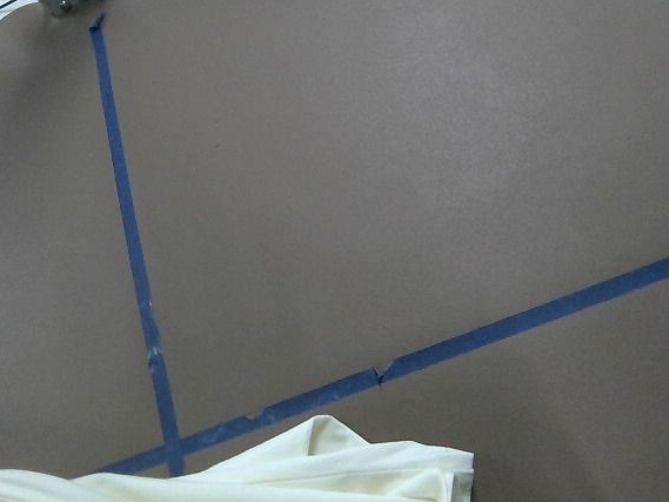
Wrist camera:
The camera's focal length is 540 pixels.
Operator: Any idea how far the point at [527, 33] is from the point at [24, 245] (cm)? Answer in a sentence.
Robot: The point at [24, 245] lies at a distance from the point at [527, 33] of about 37.7 cm.
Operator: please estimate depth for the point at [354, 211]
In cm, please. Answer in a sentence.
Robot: The range from the camera to the point at [354, 211] is 33.8 cm.
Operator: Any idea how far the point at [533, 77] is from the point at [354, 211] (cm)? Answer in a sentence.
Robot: The direct distance between the point at [533, 77] and the point at [354, 211] works out to 14.0 cm.
